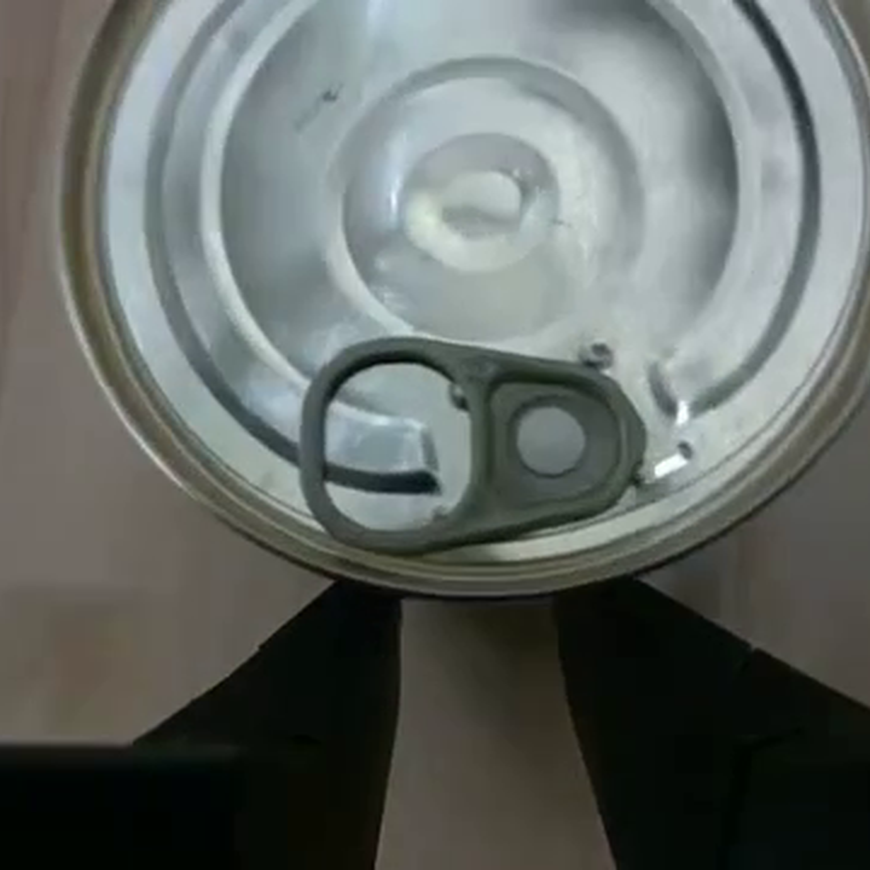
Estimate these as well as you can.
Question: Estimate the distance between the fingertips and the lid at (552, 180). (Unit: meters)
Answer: 0.053 m

